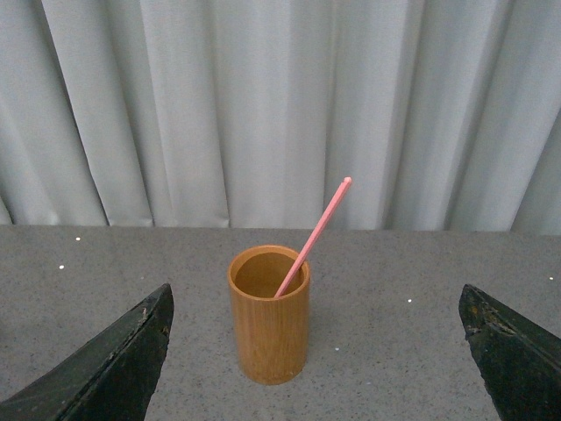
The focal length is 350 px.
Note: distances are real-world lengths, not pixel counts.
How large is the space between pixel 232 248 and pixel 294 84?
10.90 inches

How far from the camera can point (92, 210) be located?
0.633m

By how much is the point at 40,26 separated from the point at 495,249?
2.553ft

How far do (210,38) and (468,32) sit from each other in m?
0.368

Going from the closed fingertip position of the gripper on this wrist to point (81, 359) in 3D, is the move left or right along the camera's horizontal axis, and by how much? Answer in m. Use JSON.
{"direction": "left", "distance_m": 0.048}

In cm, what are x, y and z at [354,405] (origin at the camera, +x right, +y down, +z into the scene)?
(7.6, 19.6, 35.6)

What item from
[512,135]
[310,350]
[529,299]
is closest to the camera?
[310,350]

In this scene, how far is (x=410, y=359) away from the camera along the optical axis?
0.404 metres

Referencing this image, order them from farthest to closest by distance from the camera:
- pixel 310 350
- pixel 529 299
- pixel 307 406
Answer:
pixel 529 299
pixel 310 350
pixel 307 406

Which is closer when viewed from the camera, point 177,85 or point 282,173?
point 177,85

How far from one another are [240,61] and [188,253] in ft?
1.022

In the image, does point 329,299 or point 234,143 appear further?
point 234,143

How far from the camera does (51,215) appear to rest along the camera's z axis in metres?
0.648

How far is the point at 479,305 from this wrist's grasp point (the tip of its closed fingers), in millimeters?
45

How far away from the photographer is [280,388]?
37.2cm

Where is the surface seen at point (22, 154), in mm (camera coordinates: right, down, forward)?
(-438, -102, 585)

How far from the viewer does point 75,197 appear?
619 mm

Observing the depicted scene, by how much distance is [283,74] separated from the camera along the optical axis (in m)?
0.498

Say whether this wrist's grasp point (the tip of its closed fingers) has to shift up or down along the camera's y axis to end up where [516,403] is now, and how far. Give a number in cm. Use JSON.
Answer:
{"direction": "down", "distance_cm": 2.0}

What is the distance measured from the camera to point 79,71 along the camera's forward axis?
1.606 ft

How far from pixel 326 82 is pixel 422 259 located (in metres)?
0.317

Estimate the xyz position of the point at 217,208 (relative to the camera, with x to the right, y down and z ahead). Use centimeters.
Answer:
(-11.3, -1.2, 62.6)

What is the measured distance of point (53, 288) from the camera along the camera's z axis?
1.663ft

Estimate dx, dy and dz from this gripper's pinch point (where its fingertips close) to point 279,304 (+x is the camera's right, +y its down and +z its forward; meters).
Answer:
(-0.009, 0.060, 0.218)

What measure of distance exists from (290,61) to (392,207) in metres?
0.351

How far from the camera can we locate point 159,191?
62.5 cm

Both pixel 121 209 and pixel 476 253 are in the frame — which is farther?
pixel 121 209
